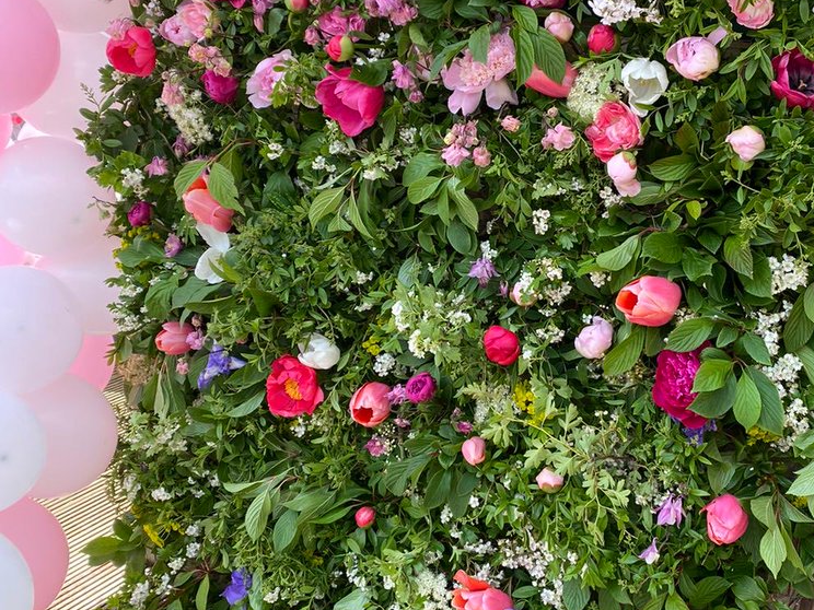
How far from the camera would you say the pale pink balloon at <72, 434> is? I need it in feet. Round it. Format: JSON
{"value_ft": 7}
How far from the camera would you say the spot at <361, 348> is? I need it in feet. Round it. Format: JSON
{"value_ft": 6}
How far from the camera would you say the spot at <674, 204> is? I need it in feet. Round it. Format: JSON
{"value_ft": 5}
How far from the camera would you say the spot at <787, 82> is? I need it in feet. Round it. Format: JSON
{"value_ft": 5}
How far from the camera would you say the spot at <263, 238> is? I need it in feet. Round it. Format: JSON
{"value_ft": 6}
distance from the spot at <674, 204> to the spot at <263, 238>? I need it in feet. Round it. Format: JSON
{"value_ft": 2}
